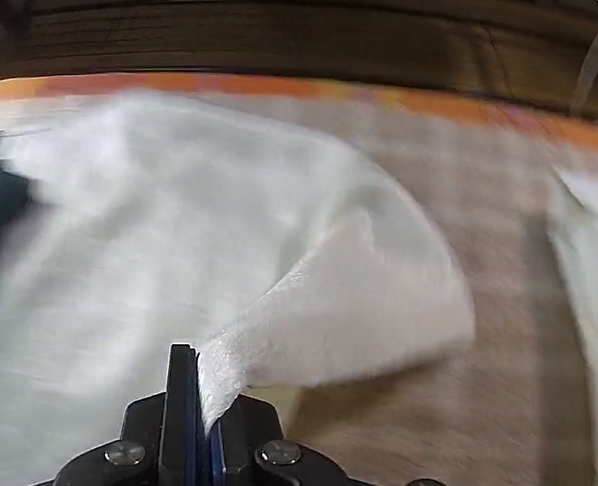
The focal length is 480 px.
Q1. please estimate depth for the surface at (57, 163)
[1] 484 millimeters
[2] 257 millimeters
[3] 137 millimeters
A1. [2] 257 millimeters

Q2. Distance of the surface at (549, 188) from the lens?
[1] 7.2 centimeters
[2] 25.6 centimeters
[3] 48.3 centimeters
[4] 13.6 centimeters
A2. [2] 25.6 centimeters

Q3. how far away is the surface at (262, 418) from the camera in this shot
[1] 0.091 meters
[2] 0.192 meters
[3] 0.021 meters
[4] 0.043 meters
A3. [1] 0.091 meters

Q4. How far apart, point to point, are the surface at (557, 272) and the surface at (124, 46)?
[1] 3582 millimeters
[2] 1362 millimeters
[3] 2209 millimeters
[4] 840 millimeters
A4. [4] 840 millimeters

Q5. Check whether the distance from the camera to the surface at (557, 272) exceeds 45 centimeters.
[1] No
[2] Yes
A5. [1] No

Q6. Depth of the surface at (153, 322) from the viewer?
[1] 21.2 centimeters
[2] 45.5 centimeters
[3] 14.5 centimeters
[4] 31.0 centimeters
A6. [1] 21.2 centimeters

